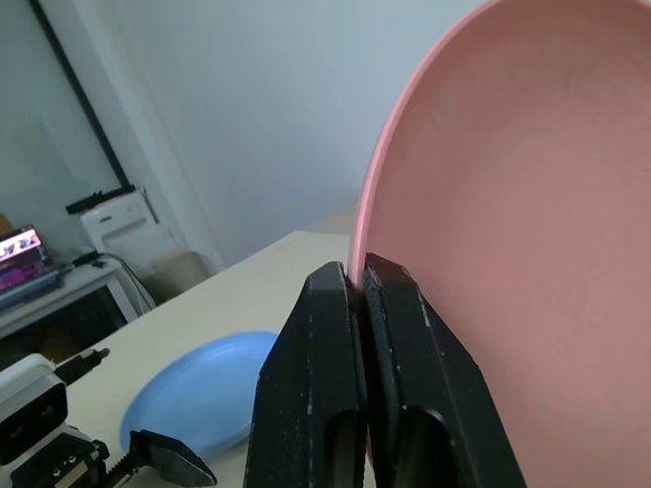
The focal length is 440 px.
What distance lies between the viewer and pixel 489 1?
106mm

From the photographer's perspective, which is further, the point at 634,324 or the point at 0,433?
the point at 0,433

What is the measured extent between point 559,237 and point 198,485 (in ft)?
0.792

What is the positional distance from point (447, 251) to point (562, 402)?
0.058 meters

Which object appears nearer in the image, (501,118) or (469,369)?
(469,369)

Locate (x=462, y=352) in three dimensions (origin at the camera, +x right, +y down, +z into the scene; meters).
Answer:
(0.021, 0.016, 0.067)

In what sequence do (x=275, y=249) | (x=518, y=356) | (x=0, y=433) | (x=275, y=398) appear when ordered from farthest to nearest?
(x=275, y=249)
(x=0, y=433)
(x=518, y=356)
(x=275, y=398)

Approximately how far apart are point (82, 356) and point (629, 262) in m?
0.309

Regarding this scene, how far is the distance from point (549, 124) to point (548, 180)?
0.018 m

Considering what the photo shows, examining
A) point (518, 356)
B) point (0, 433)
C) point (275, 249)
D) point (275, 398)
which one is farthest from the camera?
point (275, 249)

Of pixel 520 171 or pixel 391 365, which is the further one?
pixel 520 171

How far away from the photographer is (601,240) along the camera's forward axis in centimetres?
14.6

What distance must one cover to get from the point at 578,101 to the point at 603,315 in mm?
69

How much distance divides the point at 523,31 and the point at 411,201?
0.059m

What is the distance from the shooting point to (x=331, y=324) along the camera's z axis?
0.227 feet

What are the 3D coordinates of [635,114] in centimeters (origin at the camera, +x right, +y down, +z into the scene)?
(10.7, -4.5, 15.5)

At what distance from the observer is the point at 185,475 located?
0.261 m

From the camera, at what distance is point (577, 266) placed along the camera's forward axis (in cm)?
14.0

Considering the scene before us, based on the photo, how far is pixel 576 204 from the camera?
0.144m

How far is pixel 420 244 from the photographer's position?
0.114 m

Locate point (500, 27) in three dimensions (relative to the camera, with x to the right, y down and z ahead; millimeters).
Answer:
(45, -56, 115)

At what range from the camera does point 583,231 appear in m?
0.143

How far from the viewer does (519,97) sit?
0.437 ft
